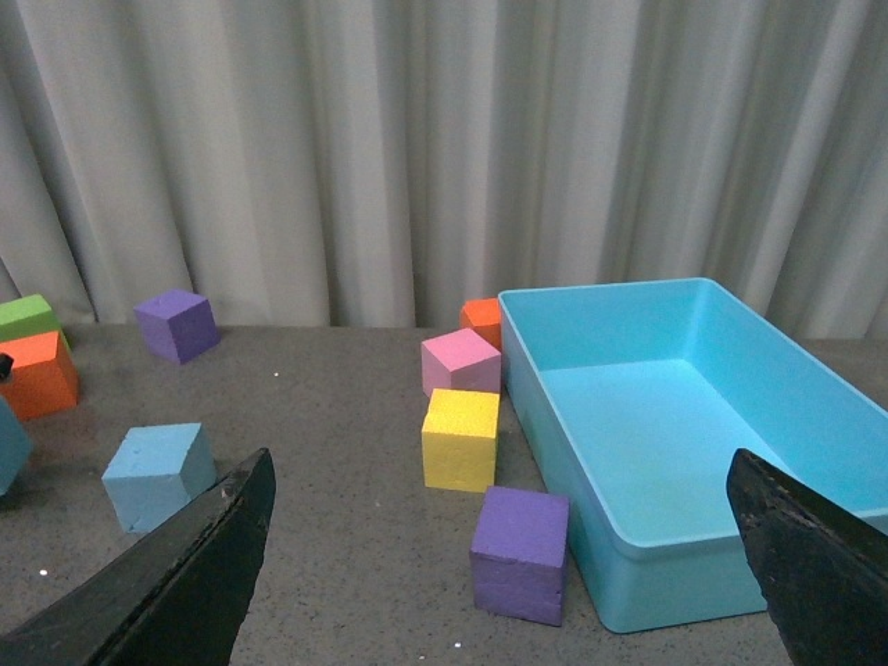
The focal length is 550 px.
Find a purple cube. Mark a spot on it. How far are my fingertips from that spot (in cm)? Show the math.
Where the fingertips would meet: at (488, 463), depth ≈ 10.0 cm
Purple cube: at (519, 544), depth ≈ 34.4 cm
Ahead = object depth − fingertip depth = 34.4 − 10.0 = 24.4 cm
Right of the fingertips ≈ 3.9 cm
Down from the fingertips ≈ 10.5 cm
Straight-line distance = √(ahead² + right² + down²) = √(24.4² + 3.9² + 10.5²) = 26.8 cm
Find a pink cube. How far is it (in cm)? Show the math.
Position in the image: (461, 361)
Edge pixels: (421, 364), (500, 359)
Size in pixels = √((500 − 421)² + (364 − 359)²) = 79 px
True size ≈ 7.9 cm
Distance from the camera = focal length × true size / size in pixels = 550 × 7.9 / 79 = 55.0 cm
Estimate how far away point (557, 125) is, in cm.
64.6
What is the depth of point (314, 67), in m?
0.597
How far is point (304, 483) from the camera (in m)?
0.474
